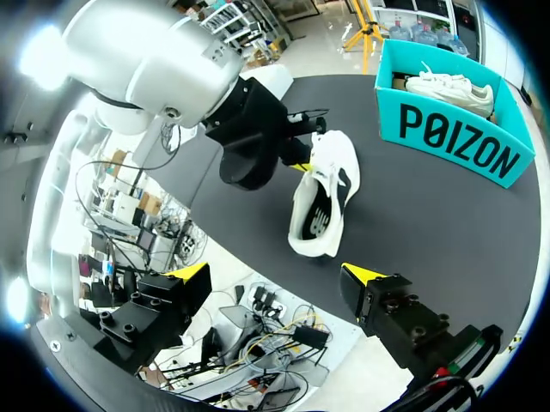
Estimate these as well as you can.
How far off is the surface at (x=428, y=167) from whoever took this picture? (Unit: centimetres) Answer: 29.5cm
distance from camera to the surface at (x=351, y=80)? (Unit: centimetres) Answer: 48.5cm
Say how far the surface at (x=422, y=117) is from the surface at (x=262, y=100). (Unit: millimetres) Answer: 303mm
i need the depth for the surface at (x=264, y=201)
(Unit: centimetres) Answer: 48.5cm
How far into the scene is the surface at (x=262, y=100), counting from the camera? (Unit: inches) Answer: 6.7in
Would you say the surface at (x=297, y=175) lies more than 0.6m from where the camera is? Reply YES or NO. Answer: NO
